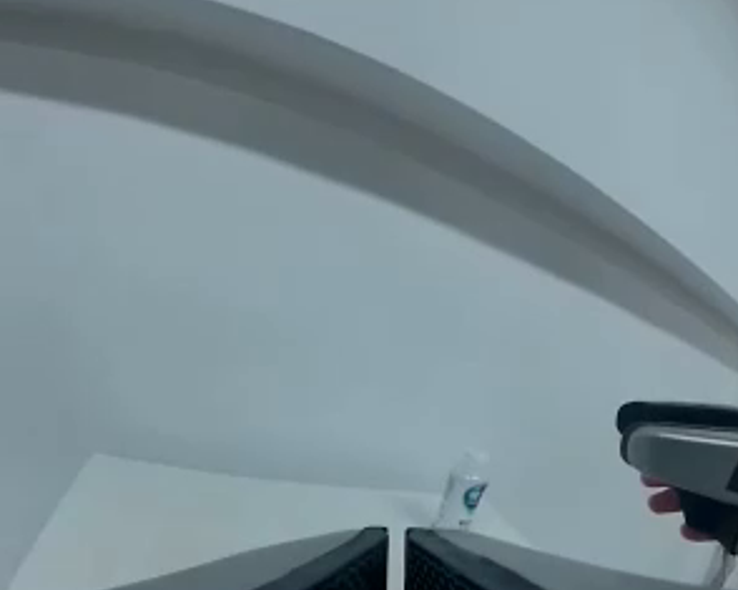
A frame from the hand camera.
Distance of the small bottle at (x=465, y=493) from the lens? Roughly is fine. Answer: 558 mm
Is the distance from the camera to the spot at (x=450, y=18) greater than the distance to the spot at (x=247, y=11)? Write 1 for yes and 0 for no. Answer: 1
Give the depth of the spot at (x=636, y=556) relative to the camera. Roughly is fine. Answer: 1070 mm
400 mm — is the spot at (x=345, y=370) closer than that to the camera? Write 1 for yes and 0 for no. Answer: 0
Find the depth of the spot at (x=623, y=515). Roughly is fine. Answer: 1010 mm
